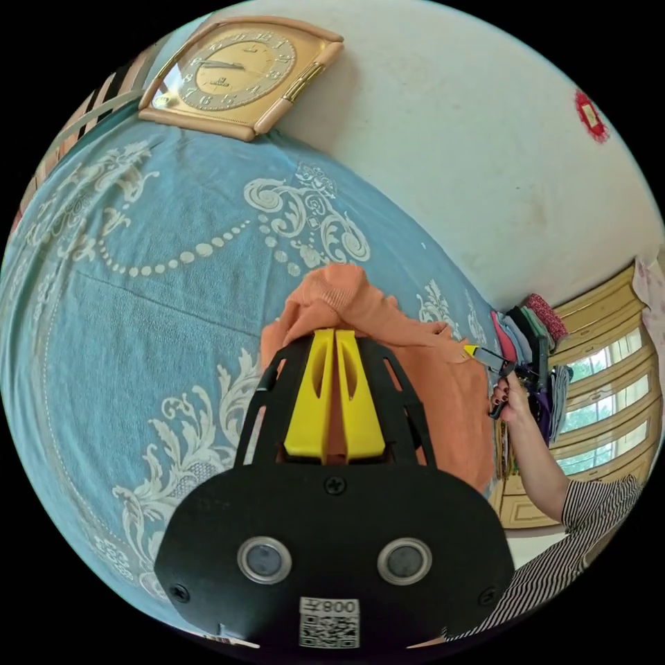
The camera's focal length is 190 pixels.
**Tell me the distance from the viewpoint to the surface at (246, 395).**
7.0 in, roughly.

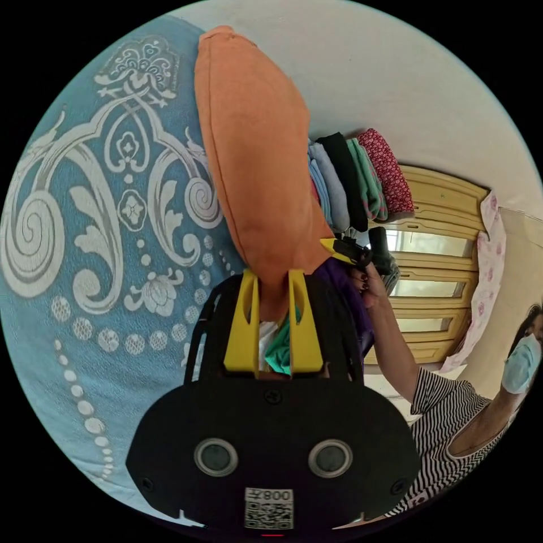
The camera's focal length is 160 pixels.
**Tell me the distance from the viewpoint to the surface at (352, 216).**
19.6 in, roughly.

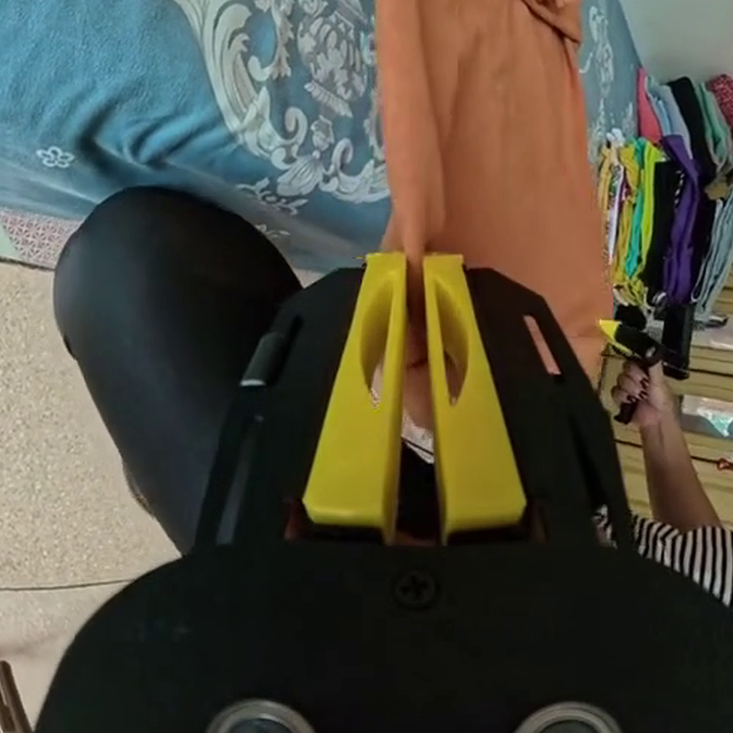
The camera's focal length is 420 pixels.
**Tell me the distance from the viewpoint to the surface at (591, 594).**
2.0 in, roughly.

